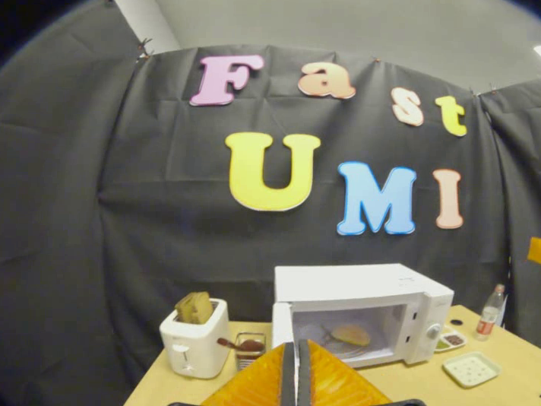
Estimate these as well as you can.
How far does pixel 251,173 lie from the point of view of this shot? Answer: 88.4 centimetres
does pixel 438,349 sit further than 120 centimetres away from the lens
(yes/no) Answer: no
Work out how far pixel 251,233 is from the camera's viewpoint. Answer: 85.7 centimetres
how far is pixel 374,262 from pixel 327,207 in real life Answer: 33.5 centimetres
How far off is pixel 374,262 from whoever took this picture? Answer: 90.3 centimetres
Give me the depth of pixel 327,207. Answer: 90.0 centimetres
